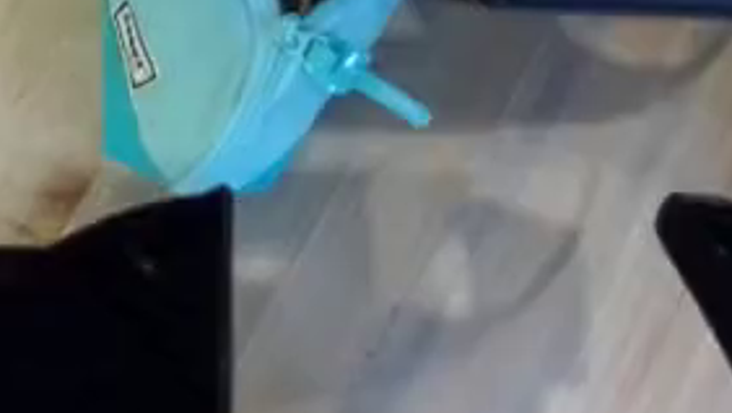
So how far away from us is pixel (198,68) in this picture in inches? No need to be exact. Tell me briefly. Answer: Estimated at 13 in.
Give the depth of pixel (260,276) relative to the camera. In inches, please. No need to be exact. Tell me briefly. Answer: Depth: 16 in.
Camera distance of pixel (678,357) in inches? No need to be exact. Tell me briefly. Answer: It's roughly 17 in from the lens.
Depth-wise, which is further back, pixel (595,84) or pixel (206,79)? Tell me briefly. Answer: The farther one is pixel (595,84).
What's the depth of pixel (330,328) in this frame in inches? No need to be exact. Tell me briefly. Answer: Approximately 16 in.
